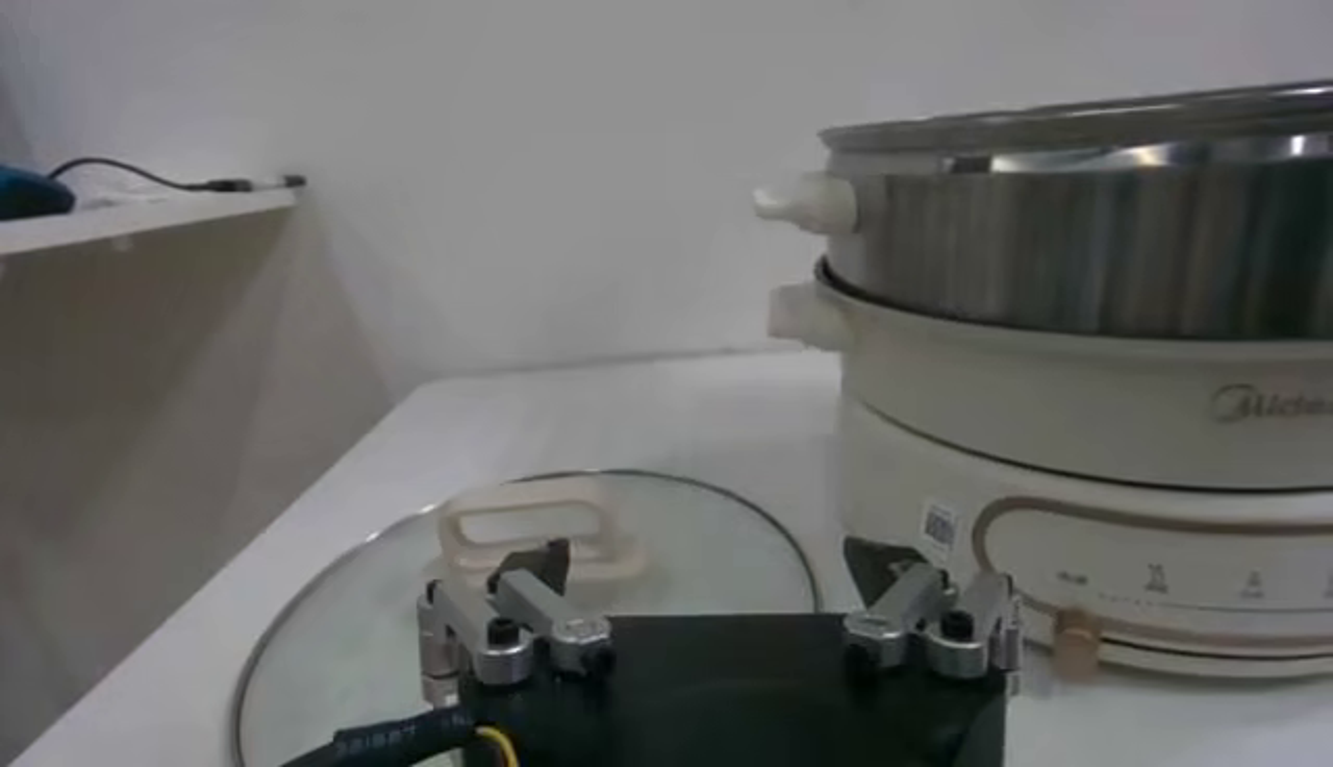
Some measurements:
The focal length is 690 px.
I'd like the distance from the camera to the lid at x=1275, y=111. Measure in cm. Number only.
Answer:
19.2
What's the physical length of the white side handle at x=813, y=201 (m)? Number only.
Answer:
0.047
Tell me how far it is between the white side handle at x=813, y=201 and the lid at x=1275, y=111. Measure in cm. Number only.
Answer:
16.1
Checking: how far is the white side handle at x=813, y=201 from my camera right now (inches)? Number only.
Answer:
12.3
